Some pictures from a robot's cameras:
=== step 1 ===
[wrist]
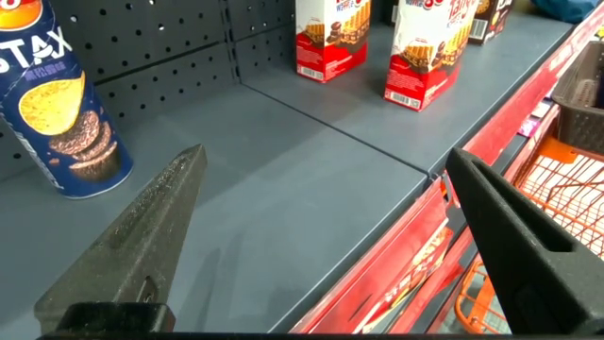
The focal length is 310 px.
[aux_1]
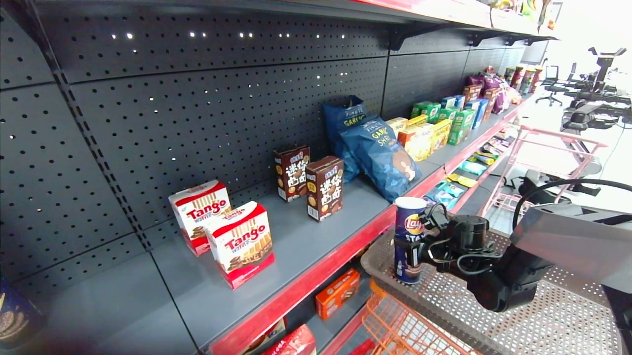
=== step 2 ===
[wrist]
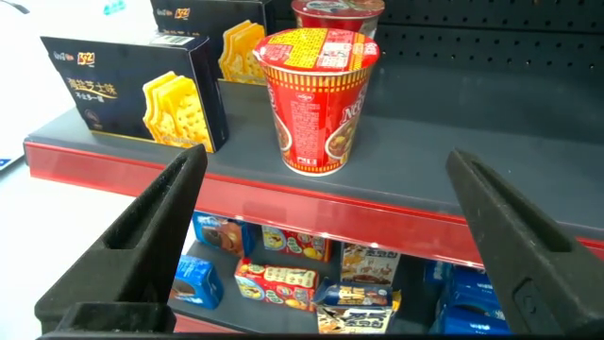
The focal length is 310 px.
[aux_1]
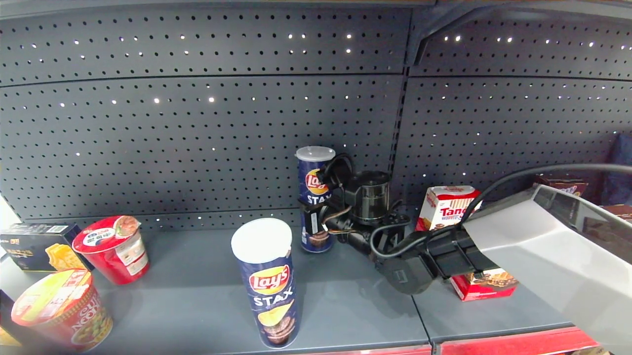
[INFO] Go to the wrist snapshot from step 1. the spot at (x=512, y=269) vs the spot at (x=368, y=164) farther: the spot at (x=368, y=164)
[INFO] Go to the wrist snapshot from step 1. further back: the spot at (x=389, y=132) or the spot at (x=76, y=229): the spot at (x=389, y=132)
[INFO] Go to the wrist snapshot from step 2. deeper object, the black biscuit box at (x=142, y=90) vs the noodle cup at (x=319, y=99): the black biscuit box
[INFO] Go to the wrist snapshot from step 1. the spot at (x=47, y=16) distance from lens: 234 mm
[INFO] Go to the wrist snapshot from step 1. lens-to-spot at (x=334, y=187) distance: 278 mm
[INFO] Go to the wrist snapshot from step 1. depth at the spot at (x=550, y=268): 74 mm
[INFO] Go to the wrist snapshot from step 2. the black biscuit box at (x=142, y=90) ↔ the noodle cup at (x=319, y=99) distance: 169 mm
